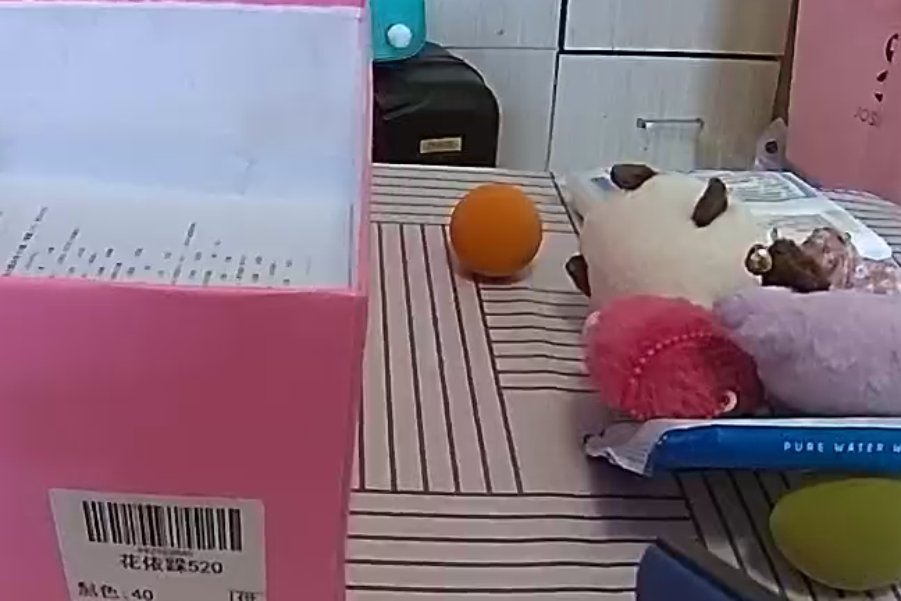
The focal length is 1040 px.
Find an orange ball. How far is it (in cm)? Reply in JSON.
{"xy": [495, 231], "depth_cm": 43.1}
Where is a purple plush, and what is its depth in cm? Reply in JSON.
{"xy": [879, 358], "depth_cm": 26.2}
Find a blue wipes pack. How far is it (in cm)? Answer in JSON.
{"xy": [816, 443], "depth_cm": 26.1}
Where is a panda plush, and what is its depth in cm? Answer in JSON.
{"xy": [672, 239], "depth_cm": 35.3}
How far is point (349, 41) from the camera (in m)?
0.46
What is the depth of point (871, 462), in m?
0.26
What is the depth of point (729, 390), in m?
0.30
